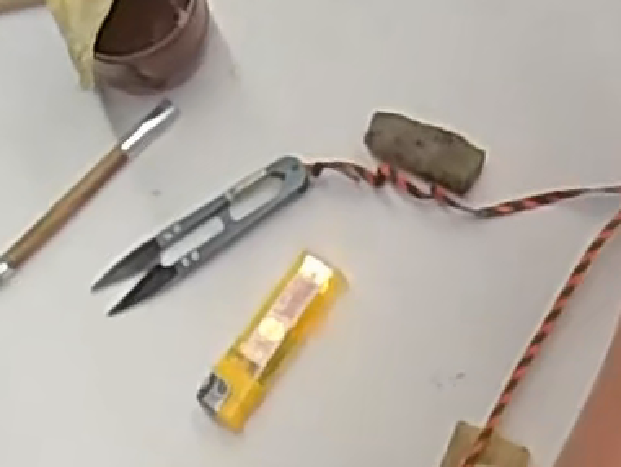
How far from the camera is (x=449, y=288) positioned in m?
0.498

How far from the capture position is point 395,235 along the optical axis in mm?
503

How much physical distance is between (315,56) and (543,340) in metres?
0.166

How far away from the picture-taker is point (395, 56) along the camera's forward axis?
1.731 ft

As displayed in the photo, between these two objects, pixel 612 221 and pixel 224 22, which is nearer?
pixel 612 221

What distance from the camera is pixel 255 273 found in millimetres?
508

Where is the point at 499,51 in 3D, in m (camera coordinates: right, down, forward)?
(0.088, -0.084, 0.529)

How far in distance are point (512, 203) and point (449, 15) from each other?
100 mm

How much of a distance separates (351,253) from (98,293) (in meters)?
0.111

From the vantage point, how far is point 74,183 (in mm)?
525

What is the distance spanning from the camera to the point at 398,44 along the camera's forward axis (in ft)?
1.744

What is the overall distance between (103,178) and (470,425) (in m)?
0.195

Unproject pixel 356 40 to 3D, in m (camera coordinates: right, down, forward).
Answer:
(0.021, -0.089, 0.532)

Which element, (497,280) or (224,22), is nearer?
(497,280)

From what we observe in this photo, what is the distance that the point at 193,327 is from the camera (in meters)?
0.508

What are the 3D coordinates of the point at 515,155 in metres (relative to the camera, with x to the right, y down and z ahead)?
(0.090, -0.034, 0.501)

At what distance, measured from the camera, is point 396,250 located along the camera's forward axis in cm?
50.2

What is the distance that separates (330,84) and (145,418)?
0.168 m

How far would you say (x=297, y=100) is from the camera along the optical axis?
0.524m

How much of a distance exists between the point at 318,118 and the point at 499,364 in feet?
0.442
